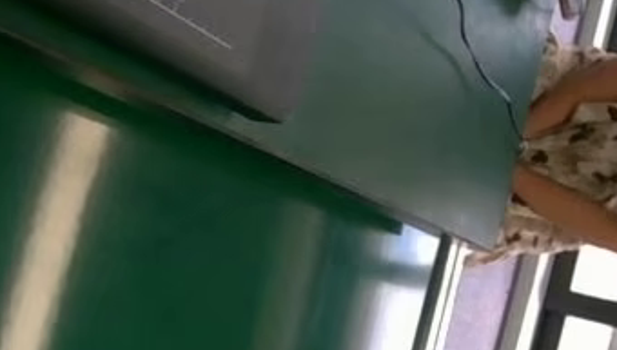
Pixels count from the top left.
Q1. I need to know which of the point at (20, 334) and the point at (543, 289) is farther from the camera.
[a] the point at (543, 289)
[b] the point at (20, 334)
A1. [a]

Q2. Next, the distance between the point at (20, 334) and the point at (543, 289).
[a] 69.1 cm
[b] 34.4 cm
[c] 138.5 cm
[d] 277.6 cm
A2. [d]

Q3. How far does the camera sit from the point at (33, 251)?
[a] 37.8 cm
[b] 59.0 cm
A3. [a]

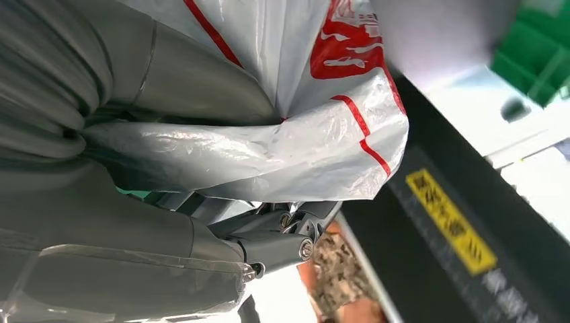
Q4. Next, the distance between the point at (501, 182) and the point at (359, 217).
[a] 12.3 cm
[b] 6.2 cm
A4. [a]

Q5. How far does the camera sit from the point at (430, 150)?
[a] 17.7 cm
[b] 7.6 cm
[c] 11.6 cm
[d] 27.0 cm
A5. [d]

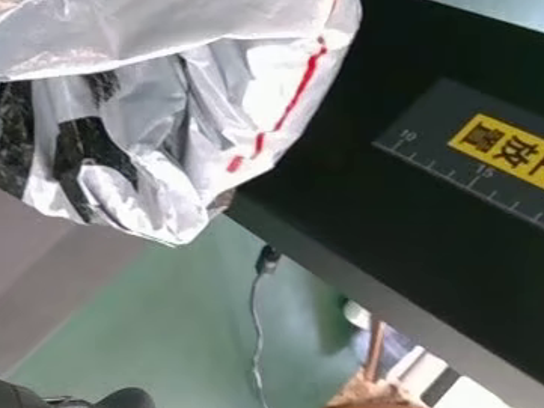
Q6. Next, the distance between the point at (303, 285) and the point at (353, 328).
[a] 6.3 cm
[b] 11.8 cm
A6. [b]

Q7. How far does the camera sit from the point at (303, 285)?
[a] 151.0 cm
[b] 85.3 cm
[c] 48.2 cm
[d] 267.2 cm
A7. [c]

